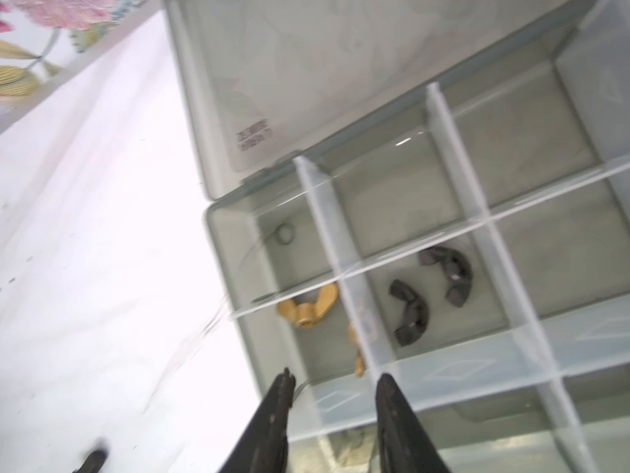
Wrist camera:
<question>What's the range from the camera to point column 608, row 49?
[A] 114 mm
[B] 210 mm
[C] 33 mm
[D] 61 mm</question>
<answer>A</answer>
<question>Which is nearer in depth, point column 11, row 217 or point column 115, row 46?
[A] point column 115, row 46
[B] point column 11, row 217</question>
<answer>A</answer>
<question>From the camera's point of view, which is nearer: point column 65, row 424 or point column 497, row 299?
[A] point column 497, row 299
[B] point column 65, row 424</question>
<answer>A</answer>
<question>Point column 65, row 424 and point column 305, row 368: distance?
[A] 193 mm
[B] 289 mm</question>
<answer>B</answer>
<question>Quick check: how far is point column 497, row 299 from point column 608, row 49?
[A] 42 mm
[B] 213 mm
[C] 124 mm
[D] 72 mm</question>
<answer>C</answer>
